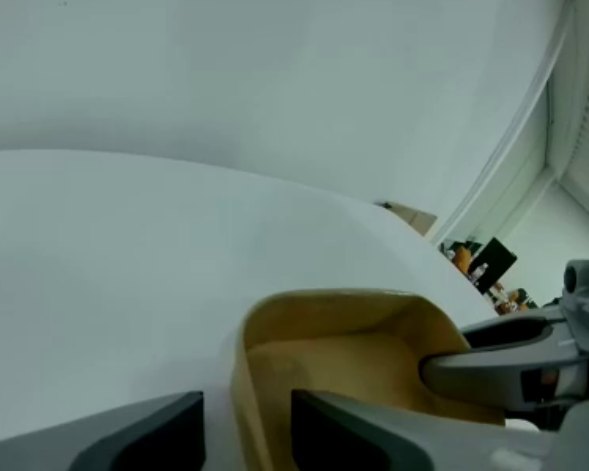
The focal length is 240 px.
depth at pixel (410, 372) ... 144 millimeters.
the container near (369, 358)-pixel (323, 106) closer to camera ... The container near (369, 358).
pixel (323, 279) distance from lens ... 229 millimeters.
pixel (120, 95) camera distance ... 280 millimeters.
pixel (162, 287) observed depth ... 139 millimeters.
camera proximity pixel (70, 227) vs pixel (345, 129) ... Pixel (70, 227).
